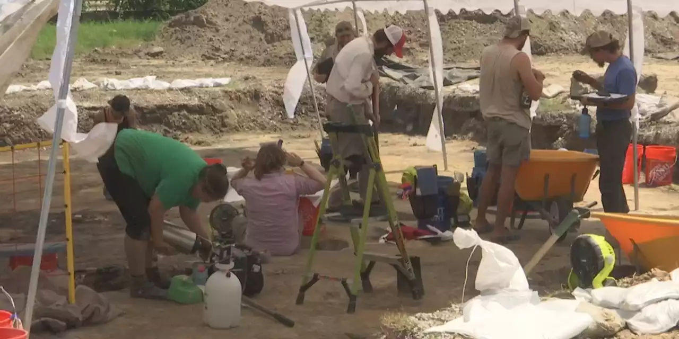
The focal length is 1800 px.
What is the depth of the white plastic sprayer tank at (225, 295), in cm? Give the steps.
Edge pixels: (223, 263), (221, 328)
Real size across the line of sight ≈ 37.7 cm
Size in the image = √((223 - 221)² + (328 - 263)²) = 65 px
Depth = focal length × real size / size in the image = 1800 × 37.7 / 65 = 1044.0 cm
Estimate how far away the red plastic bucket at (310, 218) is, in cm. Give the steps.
Edge pixels: (310, 196), (305, 236)
Real size across the line of sight ≈ 33.2 cm
Size in the image = √((310 - 305)² + (236 - 196)²) = 40 px
Depth = focal length × real size / size in the image = 1800 × 33.2 / 40 = 1494.0 cm
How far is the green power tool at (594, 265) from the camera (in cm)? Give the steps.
Edge pixels: (591, 233), (591, 288)
Real size across the line of sight ≈ 31.1 cm
Size in the image = 288 - 233 = 55 px
Depth = focal length × real size / size in the image = 1800 × 31.1 / 55 = 1017.8 cm
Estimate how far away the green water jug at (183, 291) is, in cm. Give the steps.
Edge pixels: (167, 291), (203, 292)
Real size across the line of sight ≈ 22.8 cm
Size in the image = √((203 - 167)² + (292 - 291)²) = 36 px
Depth = focal length × real size / size in the image = 1800 × 22.8 / 36 = 1140.0 cm
